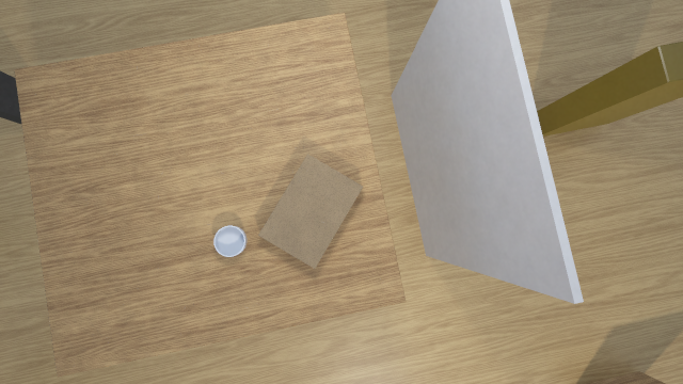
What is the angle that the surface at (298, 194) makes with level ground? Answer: about 0 deg
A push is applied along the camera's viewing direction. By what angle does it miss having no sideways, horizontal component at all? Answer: about 5 deg
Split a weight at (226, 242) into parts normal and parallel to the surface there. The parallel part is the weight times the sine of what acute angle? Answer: about 0 deg
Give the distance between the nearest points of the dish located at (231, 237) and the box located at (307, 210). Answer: about 4 centimetres
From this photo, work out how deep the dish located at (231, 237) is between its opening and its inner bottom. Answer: about 2 centimetres
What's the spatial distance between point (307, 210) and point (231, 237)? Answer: about 23 centimetres
